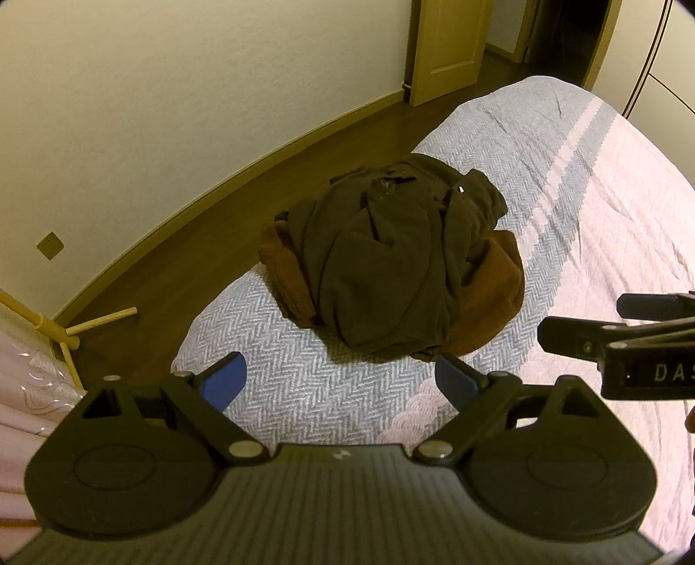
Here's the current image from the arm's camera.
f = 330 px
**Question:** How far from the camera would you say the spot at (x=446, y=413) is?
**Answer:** 34 centimeters

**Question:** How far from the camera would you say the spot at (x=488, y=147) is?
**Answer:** 57 centimeters

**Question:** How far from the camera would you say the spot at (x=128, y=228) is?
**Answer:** 113 centimeters

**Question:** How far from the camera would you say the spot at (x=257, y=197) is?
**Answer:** 145 centimeters

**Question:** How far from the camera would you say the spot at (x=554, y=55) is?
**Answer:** 207 centimeters

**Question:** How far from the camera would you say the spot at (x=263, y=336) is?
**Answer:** 37 centimeters

